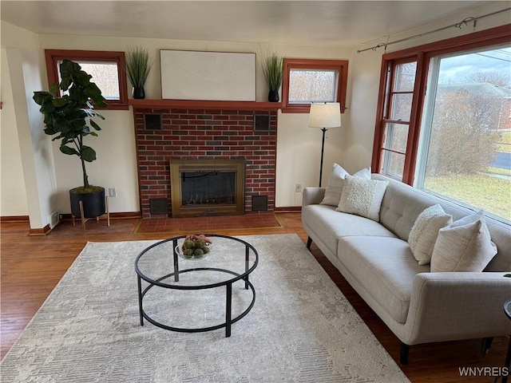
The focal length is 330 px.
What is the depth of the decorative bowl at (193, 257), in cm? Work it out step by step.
Endpoints: (175, 250), (210, 251)
Real span ≈ 25.2 cm
Span in the image = √((210 − 175)² + (251 − 250)²) = 35 px
Distance from the camera = focal length × real span / span in the image = 330 × 25.2 / 35 = 237.6 cm
